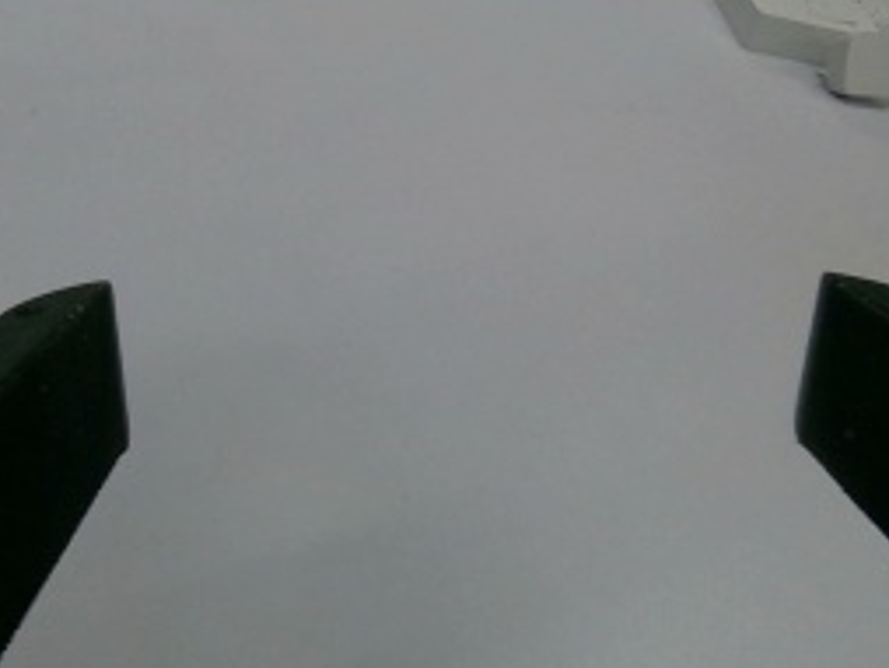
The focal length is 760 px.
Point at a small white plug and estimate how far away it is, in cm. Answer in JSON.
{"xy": [862, 64], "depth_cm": 42.5}
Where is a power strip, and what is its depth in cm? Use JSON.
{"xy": [796, 15], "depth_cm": 46.2}
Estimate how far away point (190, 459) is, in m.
0.188
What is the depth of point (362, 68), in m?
0.362
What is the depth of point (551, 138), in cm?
34.3
